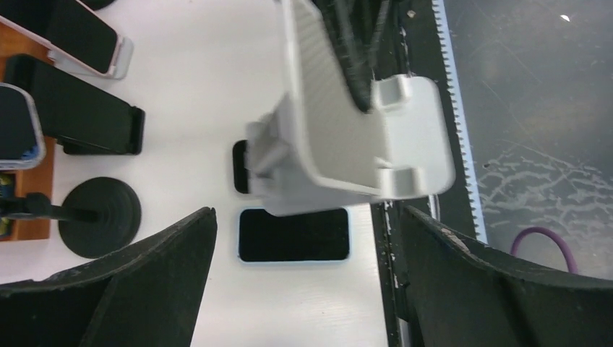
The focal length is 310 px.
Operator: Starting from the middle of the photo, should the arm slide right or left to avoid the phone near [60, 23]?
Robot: right
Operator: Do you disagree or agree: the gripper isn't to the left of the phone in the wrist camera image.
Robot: agree
